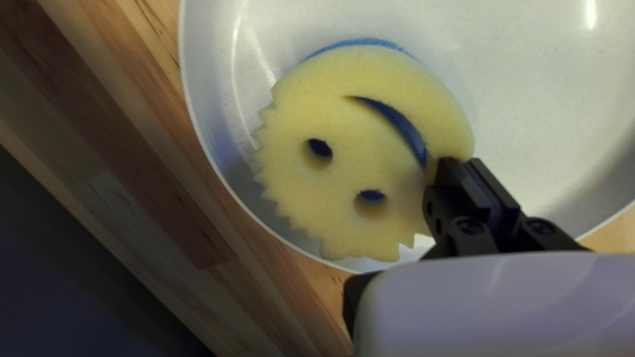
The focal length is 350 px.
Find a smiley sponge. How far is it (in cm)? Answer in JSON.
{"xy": [345, 174], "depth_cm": 16.1}
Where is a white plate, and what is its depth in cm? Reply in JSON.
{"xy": [530, 59], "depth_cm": 17.5}
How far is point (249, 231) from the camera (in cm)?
24.3
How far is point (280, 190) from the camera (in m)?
0.17
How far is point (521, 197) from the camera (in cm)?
21.8
